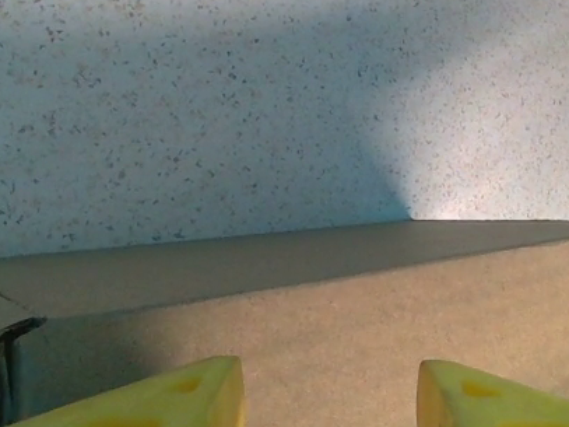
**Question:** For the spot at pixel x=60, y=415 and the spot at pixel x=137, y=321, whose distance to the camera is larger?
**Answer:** spot at pixel x=137, y=321

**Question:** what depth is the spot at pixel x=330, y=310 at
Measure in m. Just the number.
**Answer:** 0.14

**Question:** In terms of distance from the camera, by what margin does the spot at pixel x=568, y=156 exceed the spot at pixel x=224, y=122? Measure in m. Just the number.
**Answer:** 0.23

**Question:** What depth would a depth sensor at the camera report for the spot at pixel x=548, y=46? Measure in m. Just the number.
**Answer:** 0.51

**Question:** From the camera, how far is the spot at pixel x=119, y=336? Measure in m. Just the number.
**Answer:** 0.11

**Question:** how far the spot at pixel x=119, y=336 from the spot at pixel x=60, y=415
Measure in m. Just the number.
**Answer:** 0.04

